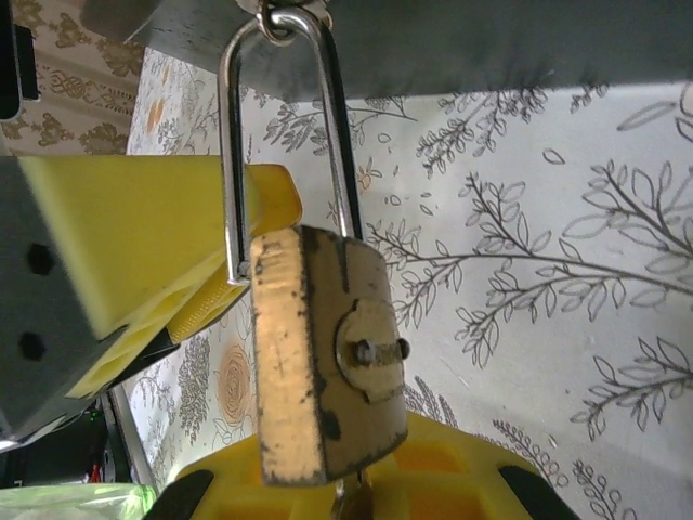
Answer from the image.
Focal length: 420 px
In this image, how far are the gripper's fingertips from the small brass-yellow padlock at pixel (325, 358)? About 2 inches
